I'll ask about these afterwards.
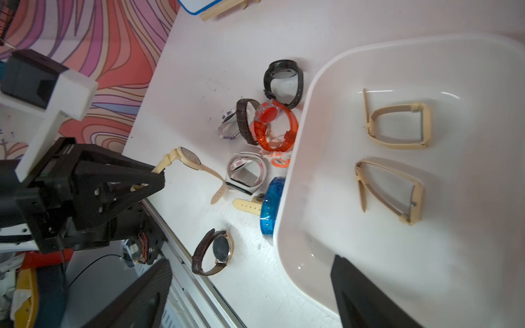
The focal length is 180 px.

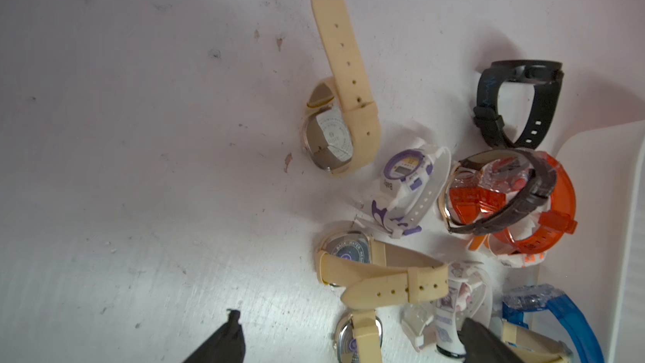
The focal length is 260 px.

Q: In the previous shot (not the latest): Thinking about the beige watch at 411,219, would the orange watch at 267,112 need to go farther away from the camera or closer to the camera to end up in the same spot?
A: Closer.
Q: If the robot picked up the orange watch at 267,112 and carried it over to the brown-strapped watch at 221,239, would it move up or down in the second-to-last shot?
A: Down.
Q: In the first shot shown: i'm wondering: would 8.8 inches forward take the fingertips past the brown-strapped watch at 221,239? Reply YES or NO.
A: YES.
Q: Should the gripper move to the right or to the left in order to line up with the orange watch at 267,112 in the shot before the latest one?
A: Right.
